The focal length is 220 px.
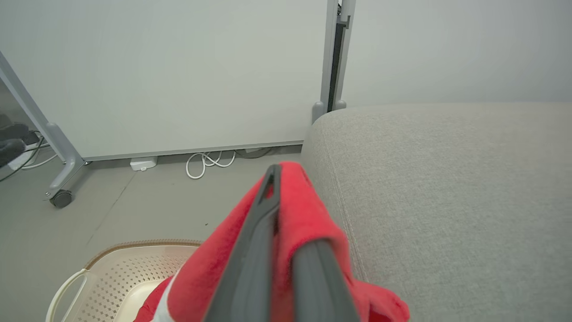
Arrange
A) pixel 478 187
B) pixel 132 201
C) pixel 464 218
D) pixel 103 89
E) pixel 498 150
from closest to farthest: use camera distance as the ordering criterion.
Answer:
pixel 464 218 → pixel 478 187 → pixel 498 150 → pixel 103 89 → pixel 132 201

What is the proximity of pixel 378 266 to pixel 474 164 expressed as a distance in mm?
220

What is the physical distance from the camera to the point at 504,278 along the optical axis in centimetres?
19.5

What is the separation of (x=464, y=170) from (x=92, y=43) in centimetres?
91.8

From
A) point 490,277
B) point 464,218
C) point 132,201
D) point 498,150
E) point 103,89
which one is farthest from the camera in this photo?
point 132,201

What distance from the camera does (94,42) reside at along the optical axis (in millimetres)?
590

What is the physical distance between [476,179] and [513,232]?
0.081 metres

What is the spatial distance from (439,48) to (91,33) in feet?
3.392

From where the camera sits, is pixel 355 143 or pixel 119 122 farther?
pixel 119 122

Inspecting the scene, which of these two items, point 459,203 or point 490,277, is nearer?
point 490,277

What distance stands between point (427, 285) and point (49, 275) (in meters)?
0.881

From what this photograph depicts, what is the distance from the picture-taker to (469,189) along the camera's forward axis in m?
0.274

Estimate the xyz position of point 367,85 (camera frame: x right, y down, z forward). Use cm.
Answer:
(28.6, -25.6, 74.4)

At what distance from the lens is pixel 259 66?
67.7 centimetres

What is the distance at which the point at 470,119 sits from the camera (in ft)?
1.346

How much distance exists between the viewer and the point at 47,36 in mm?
565

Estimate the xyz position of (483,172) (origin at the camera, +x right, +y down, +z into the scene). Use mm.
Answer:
(280, 18, 294)

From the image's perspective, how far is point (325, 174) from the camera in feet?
1.212

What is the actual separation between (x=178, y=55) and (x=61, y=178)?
628 mm

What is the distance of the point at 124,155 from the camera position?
84.3 centimetres

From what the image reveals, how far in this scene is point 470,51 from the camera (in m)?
0.684

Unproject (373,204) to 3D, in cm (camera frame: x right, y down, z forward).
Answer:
(11.7, 5.8, 28.2)

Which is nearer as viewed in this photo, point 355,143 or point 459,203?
point 459,203
